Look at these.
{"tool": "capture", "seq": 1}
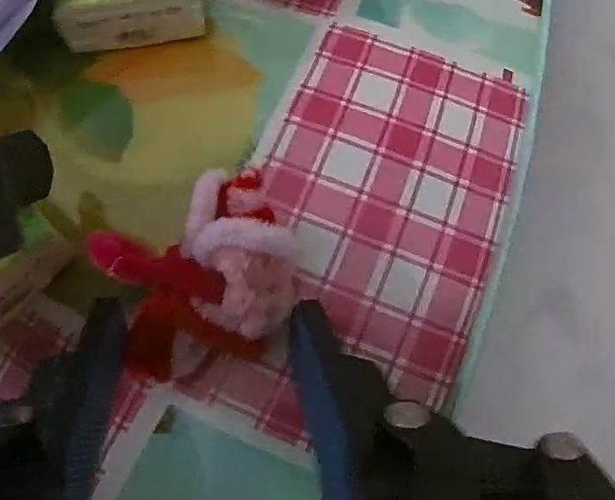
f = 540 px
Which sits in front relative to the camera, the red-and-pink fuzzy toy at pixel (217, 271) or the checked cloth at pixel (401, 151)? red-and-pink fuzzy toy
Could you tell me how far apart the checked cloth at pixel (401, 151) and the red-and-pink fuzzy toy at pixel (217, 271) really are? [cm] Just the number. 7.0
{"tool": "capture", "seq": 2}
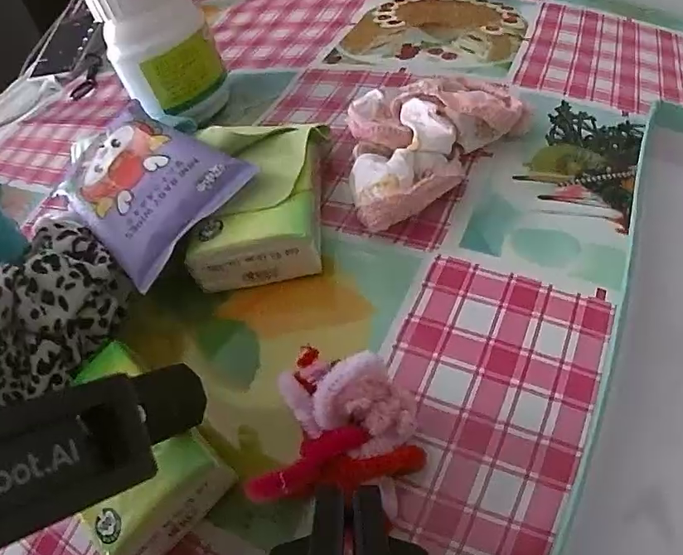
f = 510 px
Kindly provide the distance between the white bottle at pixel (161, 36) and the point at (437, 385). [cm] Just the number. 22.7
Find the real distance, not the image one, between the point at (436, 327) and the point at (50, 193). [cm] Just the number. 26.1
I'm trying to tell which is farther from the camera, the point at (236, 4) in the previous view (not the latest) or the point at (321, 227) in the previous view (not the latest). point at (236, 4) in the previous view (not the latest)
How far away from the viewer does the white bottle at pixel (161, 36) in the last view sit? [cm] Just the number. 24.3
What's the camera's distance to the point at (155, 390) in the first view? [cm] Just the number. 13.5
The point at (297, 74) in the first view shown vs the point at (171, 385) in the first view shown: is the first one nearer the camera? No
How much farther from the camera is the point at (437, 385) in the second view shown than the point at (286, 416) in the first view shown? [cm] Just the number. 2.3
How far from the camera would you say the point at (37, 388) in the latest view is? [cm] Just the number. 16.3
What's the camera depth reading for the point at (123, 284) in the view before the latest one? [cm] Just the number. 14.3
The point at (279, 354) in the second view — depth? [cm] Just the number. 17.6
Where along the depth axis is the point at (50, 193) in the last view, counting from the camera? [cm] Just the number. 29.0
